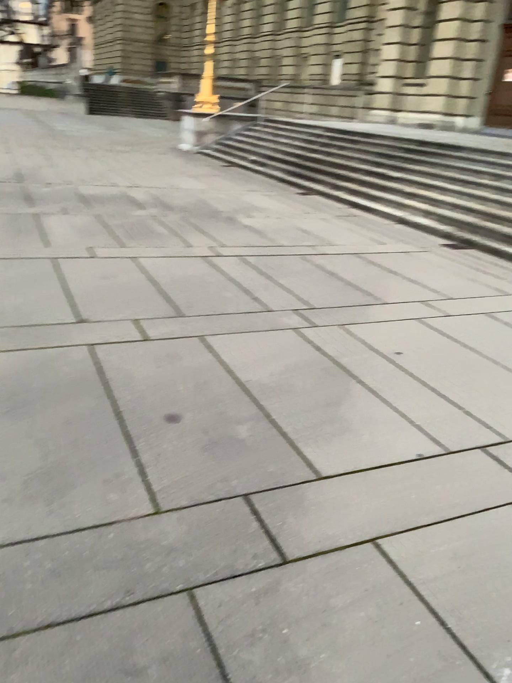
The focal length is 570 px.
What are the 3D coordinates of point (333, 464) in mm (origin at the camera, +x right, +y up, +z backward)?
(372, -619, -2688)

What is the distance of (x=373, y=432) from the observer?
118 inches

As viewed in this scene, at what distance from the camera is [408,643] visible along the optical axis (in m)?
1.79

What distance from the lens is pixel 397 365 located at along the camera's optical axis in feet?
12.5

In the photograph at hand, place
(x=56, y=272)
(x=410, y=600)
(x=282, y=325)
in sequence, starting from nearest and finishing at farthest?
(x=410, y=600) < (x=282, y=325) < (x=56, y=272)

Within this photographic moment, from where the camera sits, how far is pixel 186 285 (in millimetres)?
4926

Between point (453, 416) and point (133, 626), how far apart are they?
2181mm

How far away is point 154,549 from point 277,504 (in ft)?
1.84

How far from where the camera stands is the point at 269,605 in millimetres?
1876

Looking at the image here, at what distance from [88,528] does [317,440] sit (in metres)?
1.22

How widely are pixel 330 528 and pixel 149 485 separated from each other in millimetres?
773

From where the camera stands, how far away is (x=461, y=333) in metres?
4.50

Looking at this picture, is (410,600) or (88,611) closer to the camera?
(88,611)

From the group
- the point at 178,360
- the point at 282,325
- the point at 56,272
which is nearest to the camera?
the point at 178,360

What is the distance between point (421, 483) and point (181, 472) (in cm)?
110

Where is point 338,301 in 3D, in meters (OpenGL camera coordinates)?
(0.73, 0.28, -4.94)

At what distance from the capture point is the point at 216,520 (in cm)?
224

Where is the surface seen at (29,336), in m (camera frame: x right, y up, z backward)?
(-1.47, -0.01, -3.69)

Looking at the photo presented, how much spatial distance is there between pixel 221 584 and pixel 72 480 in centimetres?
82

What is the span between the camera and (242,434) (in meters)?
2.85

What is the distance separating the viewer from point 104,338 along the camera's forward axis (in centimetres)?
375

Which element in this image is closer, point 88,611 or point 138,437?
point 88,611
